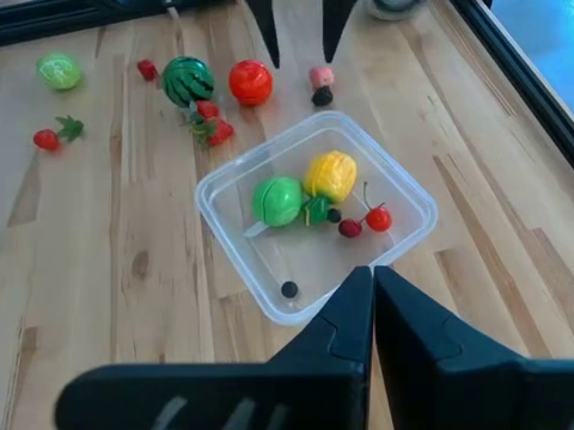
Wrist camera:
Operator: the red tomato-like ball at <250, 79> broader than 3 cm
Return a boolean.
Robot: true
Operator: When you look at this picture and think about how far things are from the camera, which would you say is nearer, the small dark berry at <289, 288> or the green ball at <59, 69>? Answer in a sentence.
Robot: Of the two, the small dark berry at <289, 288> and the green ball at <59, 69>, the one nearest the camera is the small dark berry.
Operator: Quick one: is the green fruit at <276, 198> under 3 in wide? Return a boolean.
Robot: true
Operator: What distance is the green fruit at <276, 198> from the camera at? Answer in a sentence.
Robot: Measured from the camera, the green fruit at <276, 198> is 37.6 cm away.
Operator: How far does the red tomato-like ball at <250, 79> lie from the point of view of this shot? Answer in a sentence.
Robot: The red tomato-like ball at <250, 79> appears at a camera distance of 47.2 cm.
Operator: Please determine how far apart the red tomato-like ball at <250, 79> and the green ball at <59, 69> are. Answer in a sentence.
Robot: Measured in 3D, the distance from the red tomato-like ball at <250, 79> to the green ball at <59, 69> is 26.7 cm.
